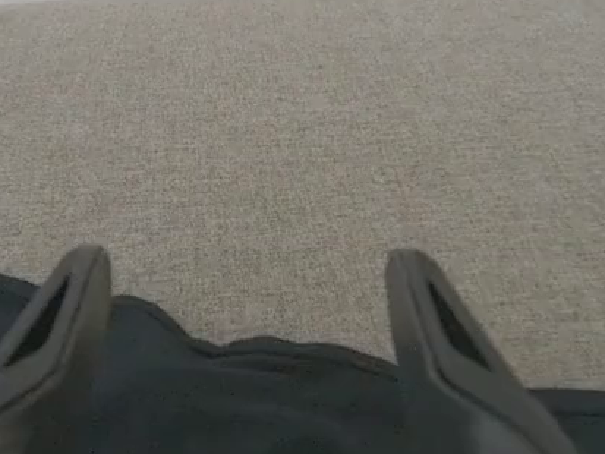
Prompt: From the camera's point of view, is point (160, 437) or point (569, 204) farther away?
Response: point (569, 204)

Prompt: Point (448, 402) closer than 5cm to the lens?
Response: nope

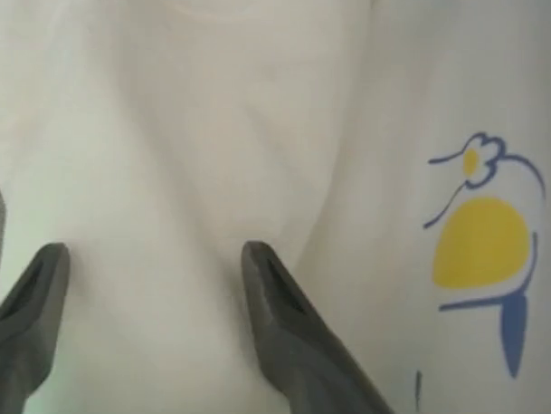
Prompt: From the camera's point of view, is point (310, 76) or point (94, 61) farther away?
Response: point (310, 76)

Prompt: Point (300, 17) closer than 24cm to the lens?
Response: yep

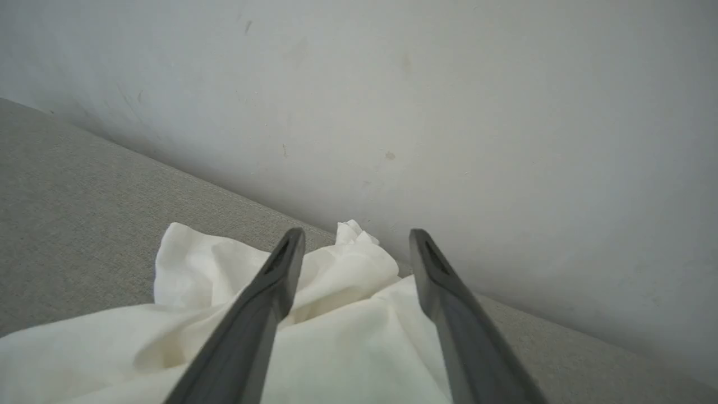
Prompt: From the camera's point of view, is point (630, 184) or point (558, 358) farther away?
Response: point (558, 358)

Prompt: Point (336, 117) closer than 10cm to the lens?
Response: nope

